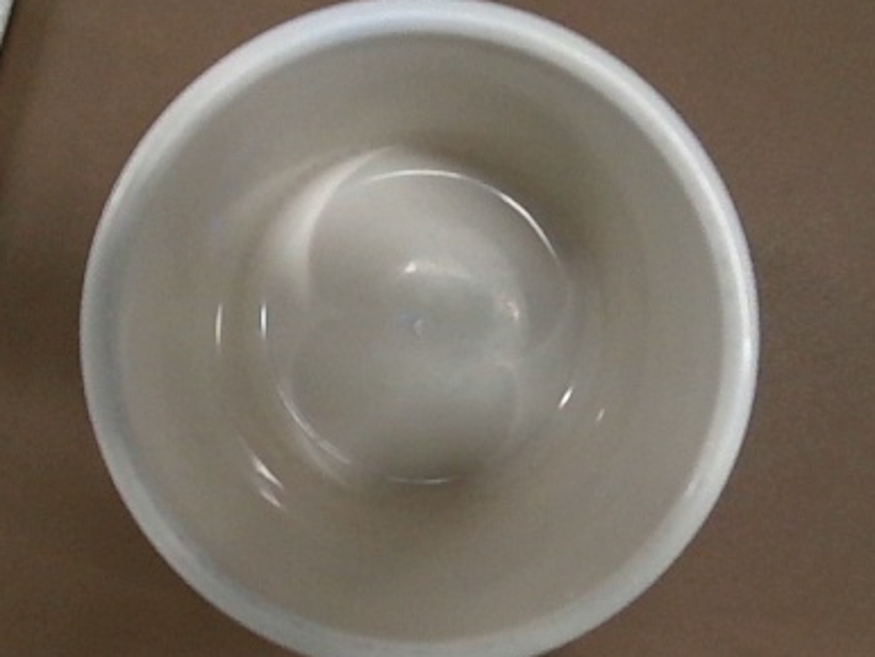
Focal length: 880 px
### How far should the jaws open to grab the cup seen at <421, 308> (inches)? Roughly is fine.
4 inches or so.

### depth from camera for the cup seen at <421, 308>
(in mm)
It's 204 millimetres away.

